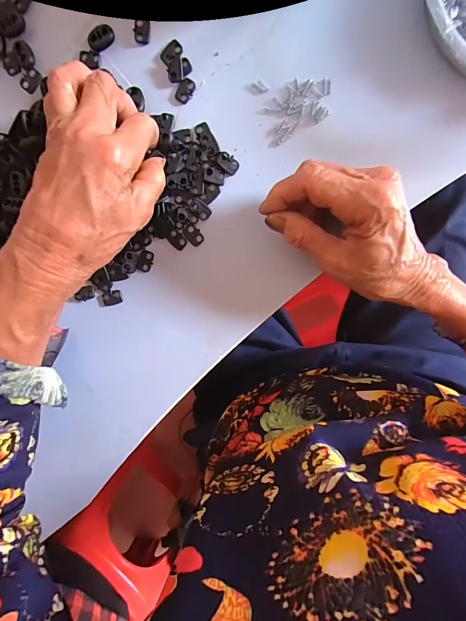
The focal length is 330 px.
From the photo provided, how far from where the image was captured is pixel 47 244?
19.3 cm

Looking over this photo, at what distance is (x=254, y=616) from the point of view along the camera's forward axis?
17.1 cm

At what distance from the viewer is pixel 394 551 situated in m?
0.170

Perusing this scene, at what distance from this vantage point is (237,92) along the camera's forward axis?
259 mm

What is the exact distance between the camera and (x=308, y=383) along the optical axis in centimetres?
35.2

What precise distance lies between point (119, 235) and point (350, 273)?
0.155 m

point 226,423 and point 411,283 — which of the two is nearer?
point 411,283

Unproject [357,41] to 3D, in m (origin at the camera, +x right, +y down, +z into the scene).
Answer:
(0.091, -0.197, 0.238)

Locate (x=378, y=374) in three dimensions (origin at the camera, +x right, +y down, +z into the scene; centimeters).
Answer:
(16.5, 7.2, 37.0)

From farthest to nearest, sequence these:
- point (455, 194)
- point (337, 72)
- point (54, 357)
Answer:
point (455, 194) > point (54, 357) > point (337, 72)

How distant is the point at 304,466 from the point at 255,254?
172 mm

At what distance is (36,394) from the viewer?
0.227 meters

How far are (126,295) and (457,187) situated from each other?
1.435 feet

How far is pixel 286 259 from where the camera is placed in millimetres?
272

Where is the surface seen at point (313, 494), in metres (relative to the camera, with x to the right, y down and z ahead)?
(0.055, 0.126, 0.223)

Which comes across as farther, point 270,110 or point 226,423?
point 226,423

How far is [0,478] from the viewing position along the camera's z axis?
0.221m

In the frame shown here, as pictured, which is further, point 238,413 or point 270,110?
point 238,413

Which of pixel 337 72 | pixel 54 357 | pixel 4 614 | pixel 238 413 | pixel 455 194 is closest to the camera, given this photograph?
pixel 4 614

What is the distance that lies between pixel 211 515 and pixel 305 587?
0.311 feet

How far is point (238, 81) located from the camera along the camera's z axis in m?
0.257

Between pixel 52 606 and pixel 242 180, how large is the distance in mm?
329

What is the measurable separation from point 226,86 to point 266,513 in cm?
32.7
